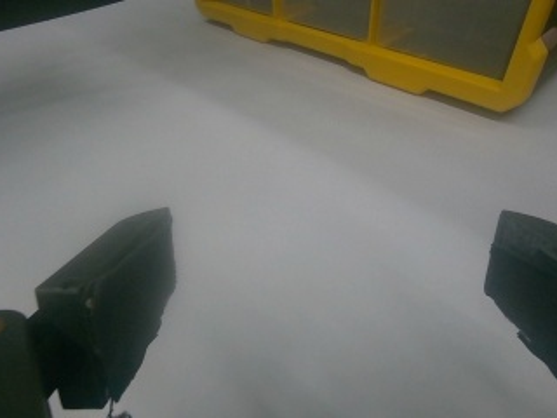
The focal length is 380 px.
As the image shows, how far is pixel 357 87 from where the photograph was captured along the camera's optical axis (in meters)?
0.331

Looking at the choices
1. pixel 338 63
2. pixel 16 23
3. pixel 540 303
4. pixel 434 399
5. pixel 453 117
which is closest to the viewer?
pixel 540 303

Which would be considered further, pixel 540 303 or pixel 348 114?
pixel 348 114

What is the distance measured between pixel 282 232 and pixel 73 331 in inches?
6.10

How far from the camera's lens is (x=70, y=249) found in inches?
8.48

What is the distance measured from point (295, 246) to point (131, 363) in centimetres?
13.7

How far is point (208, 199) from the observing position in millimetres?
237

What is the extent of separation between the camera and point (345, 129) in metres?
0.283

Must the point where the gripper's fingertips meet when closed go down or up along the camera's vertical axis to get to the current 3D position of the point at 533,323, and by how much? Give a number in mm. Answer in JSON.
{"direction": "down", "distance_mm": 17}

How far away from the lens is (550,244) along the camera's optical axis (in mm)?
70

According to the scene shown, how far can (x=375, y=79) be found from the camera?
1.098 ft

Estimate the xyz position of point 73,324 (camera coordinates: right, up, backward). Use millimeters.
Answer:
(-33, -18, -61)

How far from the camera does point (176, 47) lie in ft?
1.399

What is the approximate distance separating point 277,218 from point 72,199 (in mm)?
135

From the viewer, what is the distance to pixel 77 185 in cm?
25.7

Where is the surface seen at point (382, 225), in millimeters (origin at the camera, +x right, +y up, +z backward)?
(58, -9, -210)

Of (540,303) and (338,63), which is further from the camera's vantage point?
(338,63)

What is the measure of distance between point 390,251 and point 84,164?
0.219 meters

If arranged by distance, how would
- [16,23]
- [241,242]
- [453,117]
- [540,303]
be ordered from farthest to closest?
[16,23]
[453,117]
[241,242]
[540,303]

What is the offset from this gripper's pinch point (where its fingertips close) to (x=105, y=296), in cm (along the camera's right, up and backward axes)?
(-4.2, -0.8, 4.8)

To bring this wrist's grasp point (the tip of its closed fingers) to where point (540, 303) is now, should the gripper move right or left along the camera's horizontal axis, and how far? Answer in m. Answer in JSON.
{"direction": "right", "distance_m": 0.039}

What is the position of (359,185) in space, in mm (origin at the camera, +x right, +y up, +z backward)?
(51, 15, -236)

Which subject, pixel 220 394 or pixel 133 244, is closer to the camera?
pixel 133 244

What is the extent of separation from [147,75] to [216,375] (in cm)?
31.5

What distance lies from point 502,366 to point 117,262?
6.11 inches

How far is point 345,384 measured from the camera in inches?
5.96

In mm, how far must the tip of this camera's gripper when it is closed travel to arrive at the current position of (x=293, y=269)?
86
